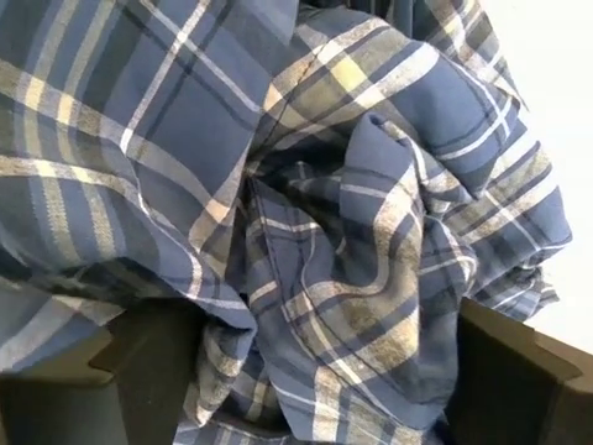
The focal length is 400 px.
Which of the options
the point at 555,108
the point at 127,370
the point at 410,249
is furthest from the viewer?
the point at 555,108

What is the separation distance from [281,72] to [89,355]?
0.07 metres

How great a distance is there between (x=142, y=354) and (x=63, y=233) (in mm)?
27

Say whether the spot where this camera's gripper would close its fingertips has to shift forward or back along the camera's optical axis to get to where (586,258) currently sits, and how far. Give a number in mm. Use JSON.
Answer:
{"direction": "forward", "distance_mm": 130}

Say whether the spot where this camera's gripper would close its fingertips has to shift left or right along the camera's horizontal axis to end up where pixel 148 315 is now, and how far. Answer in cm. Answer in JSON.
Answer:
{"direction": "left", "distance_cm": 3.2}

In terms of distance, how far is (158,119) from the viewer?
0.08m

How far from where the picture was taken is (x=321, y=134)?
0.10m

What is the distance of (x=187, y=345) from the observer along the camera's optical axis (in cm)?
8.7

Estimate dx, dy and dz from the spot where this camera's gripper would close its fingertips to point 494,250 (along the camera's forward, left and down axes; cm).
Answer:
(0.8, -5.3, -1.1)

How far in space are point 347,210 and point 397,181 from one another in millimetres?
12

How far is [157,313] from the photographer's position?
3.04 inches

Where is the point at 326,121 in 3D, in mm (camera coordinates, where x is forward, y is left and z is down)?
(96, -7, -24)

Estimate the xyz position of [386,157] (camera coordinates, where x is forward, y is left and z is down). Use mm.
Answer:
(85, -19, -14)

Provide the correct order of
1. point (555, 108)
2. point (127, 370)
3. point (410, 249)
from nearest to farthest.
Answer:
point (127, 370) < point (410, 249) < point (555, 108)

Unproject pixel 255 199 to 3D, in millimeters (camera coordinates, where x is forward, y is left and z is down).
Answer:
(94, 10, -5)

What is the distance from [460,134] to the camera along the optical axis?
0.317ft

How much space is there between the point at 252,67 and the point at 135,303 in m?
0.06

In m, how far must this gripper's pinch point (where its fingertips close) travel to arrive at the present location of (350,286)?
0.03

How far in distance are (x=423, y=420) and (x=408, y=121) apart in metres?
0.07

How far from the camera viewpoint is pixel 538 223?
4.56 inches

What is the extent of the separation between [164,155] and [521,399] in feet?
0.26

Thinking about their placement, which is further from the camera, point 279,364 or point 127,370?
point 279,364

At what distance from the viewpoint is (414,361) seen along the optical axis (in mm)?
80

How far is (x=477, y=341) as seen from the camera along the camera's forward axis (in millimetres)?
79

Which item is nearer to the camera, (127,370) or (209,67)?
(127,370)

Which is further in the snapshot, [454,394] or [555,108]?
[555,108]

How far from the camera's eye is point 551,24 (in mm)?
228
